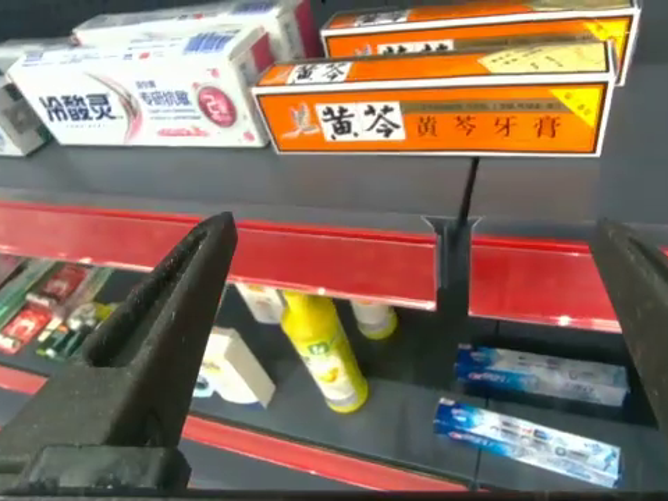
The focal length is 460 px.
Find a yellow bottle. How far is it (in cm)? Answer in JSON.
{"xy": [322, 348], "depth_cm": 49.8}
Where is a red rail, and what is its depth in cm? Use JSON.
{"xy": [322, 258], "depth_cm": 25.1}
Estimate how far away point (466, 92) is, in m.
0.230
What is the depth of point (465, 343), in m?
0.640
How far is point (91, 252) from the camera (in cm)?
31.6
